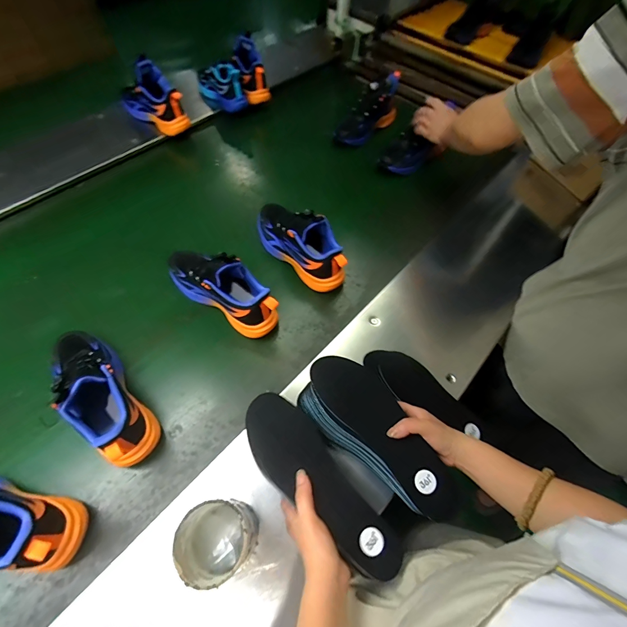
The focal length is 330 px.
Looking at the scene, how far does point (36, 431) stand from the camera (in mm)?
556

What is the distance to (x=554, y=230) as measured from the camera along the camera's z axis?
1.087m

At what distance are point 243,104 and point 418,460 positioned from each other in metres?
1.145

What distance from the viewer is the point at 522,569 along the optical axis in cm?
23.2

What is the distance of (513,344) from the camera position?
64.4 centimetres

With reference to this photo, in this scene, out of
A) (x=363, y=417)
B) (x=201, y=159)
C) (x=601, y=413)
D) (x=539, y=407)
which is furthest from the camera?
(x=201, y=159)

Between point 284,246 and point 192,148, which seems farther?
point 192,148

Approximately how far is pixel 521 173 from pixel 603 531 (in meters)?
0.999

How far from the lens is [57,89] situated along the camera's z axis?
1971 mm

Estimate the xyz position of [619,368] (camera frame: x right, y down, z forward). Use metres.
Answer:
(0.430, 0.078, 0.460)

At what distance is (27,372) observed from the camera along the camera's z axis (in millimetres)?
613

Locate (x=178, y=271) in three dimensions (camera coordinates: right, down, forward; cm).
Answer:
(-27.7, -8.6, 67.2)

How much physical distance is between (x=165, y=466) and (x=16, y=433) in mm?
268

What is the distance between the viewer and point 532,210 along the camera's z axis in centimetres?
106.4

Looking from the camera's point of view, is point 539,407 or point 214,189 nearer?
point 539,407

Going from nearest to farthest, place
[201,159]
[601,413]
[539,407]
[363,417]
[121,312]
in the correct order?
1. [363,417]
2. [601,413]
3. [539,407]
4. [121,312]
5. [201,159]

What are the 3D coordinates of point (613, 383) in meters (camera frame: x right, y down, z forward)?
(0.431, 0.101, 0.471)

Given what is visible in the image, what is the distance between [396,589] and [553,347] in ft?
1.404

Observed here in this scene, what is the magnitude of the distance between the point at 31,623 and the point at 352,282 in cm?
72.5

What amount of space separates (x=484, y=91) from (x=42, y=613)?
208.9cm

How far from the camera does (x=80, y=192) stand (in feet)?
3.119

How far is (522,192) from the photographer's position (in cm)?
103.9

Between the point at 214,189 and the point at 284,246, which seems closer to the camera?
the point at 284,246
